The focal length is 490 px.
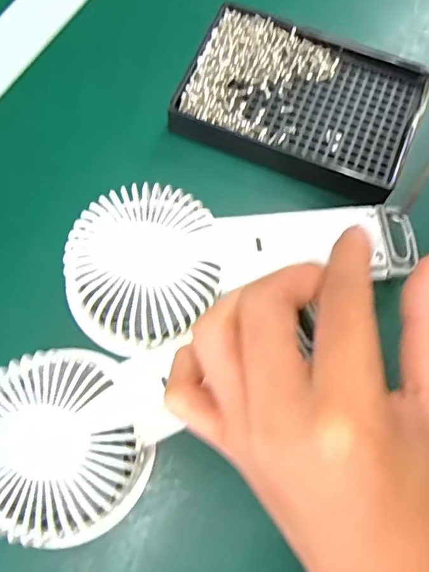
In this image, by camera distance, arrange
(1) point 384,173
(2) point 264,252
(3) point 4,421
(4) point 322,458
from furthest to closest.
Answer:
(1) point 384,173 → (2) point 264,252 → (3) point 4,421 → (4) point 322,458

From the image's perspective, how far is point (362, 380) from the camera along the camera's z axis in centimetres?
15.2

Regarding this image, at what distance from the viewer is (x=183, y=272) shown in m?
0.23

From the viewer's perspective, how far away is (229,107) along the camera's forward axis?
290mm

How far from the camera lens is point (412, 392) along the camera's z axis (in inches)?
7.00

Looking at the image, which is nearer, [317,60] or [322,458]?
[322,458]

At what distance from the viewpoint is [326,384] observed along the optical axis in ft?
0.49

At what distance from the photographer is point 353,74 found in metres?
0.30

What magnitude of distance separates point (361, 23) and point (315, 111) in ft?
0.58

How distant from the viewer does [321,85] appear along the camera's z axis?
0.975 ft

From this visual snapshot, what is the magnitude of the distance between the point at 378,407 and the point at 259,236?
0.12 meters

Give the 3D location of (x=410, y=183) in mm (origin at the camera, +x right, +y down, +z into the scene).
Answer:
(107, -56, 264)

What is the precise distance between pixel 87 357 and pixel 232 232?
9.8 centimetres

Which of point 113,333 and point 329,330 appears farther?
point 113,333

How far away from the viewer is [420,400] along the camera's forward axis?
176 millimetres

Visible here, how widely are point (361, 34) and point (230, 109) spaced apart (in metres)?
0.20

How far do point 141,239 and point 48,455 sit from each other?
0.11m

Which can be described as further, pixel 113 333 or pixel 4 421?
pixel 113 333

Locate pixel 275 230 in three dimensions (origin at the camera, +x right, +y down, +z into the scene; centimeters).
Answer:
(3.2, -2.9, 25.2)

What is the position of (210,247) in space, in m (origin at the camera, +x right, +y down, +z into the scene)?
(-0.002, -0.019, 0.241)

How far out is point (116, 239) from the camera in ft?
0.79

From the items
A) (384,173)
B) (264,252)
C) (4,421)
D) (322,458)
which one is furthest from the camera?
(384,173)

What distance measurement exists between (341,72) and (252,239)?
0.14 m
